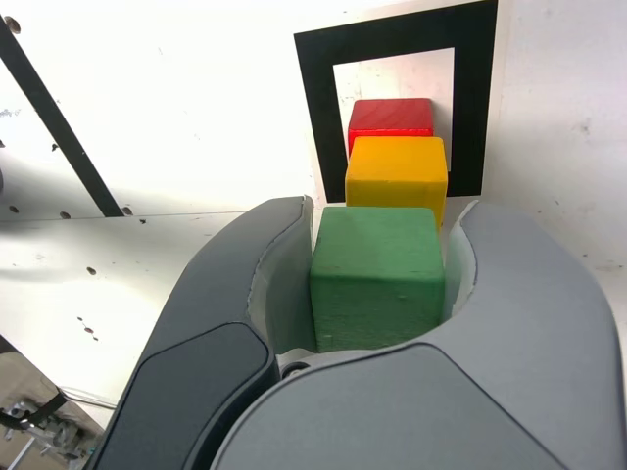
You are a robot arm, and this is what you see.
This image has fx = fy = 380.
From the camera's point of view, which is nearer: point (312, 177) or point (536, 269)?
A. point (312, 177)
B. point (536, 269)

B

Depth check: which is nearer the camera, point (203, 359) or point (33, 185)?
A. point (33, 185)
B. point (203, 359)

B

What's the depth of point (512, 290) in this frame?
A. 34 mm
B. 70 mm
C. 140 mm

B

